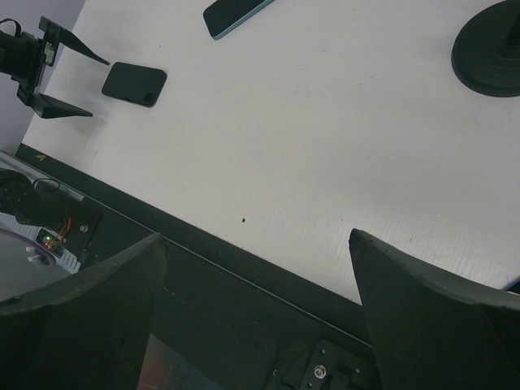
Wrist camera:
What's the distance to the black stand at pixel (486, 48) from the camera position? (Unit: centimetres)
34.6
Find the left/right offset of the black stand at pixel (486, 48) relative to the tips of the gripper. (Unit: centimetres) Count left as positive.
-24.9
